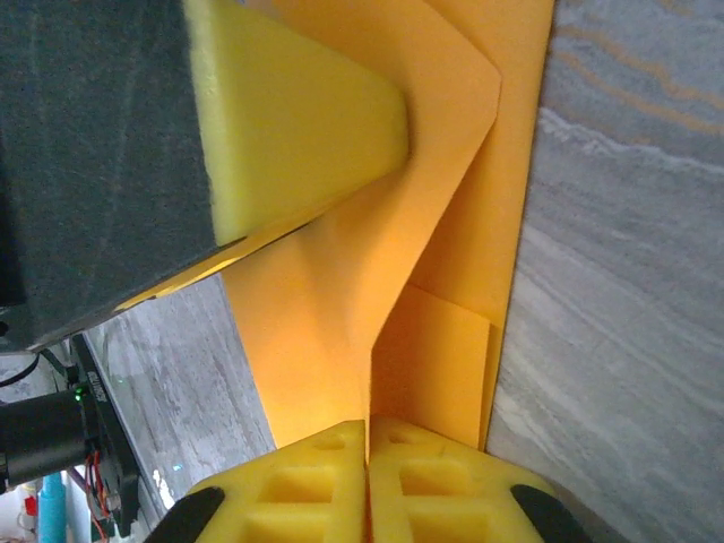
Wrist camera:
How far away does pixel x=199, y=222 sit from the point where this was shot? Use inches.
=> Around 2.5 inches
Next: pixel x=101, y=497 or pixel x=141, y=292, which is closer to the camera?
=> Pixel x=141, y=292
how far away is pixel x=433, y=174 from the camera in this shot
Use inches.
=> Around 3.1 inches
